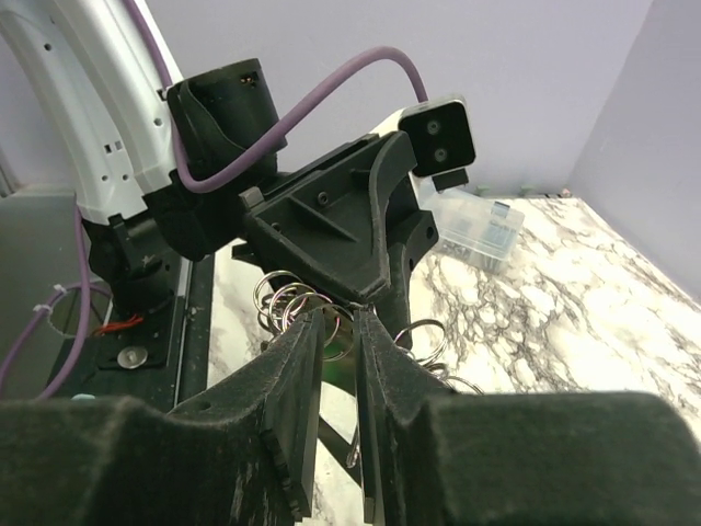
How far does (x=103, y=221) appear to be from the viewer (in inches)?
16.06

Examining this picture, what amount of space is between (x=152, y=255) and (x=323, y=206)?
30.7 centimetres

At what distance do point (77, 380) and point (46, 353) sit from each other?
0.188 ft

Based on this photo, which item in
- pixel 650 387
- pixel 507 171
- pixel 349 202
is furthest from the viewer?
pixel 507 171

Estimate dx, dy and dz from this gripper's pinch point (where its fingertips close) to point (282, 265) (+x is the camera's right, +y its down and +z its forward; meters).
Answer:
(-0.025, -0.020, 0.038)

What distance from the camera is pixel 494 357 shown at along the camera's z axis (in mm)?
527

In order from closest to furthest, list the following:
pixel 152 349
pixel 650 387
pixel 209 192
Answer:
pixel 209 192
pixel 152 349
pixel 650 387

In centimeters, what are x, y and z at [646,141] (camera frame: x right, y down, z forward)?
(50.4, -21.4, 73.0)

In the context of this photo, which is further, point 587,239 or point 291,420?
point 587,239

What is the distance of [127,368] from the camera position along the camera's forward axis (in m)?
0.455

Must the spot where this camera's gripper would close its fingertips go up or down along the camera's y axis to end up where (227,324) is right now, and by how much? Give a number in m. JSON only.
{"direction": "down", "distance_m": 0.052}

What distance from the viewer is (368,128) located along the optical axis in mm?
747

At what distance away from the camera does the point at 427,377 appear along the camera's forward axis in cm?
8.6

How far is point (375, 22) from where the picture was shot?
640mm

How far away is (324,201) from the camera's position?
216 millimetres

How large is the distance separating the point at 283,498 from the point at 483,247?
24.02 inches

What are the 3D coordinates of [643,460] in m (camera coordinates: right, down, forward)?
(0.020, 0.013, 0.029)

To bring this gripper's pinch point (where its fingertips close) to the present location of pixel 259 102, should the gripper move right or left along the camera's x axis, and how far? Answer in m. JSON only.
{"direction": "left", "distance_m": 0.053}

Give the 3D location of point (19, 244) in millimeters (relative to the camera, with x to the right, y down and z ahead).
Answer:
(-462, -29, 585)

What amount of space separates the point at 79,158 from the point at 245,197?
10.45 inches

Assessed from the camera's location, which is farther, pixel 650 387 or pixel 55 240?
pixel 55 240

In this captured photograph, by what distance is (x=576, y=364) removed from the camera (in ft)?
1.746

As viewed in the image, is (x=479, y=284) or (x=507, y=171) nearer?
(x=479, y=284)

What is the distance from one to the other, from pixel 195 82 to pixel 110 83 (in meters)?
0.093

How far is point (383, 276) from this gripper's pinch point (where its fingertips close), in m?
0.023

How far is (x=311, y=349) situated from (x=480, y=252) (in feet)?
1.837

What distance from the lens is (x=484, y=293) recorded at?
0.615 m
